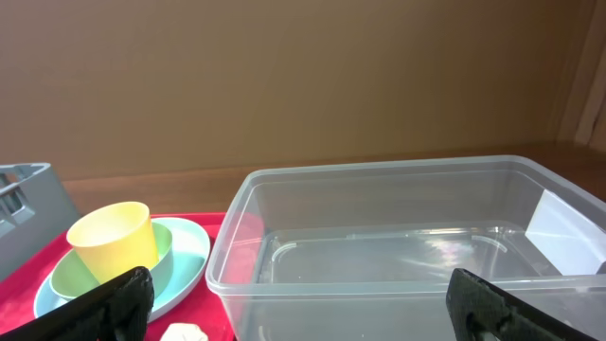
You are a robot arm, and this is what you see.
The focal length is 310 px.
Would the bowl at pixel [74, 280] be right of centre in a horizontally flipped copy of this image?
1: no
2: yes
2
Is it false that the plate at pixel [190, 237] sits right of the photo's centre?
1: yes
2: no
1
